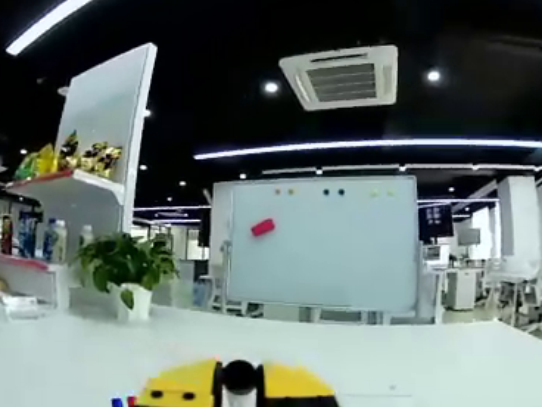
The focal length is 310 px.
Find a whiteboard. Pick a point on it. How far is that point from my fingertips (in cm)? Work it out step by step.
Where the fingertips would meet: at (270, 339), depth: about 12.8 cm
Whiteboard: at (321, 242), depth: about 135.4 cm
Ahead = object depth - fingertip depth = 135.4 - 12.8 = 122.6 cm
Right of the fingertips: about 33.4 cm
Down from the fingertips: about 7.6 cm
Straight-line distance = sqrt(ahead^2 + right^2 + down^2) = sqrt(122.6^2 + 33.4^2 + 7.6^2) = 127.3 cm
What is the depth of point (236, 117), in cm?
380.0
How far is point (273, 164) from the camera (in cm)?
527.4
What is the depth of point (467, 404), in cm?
32.4
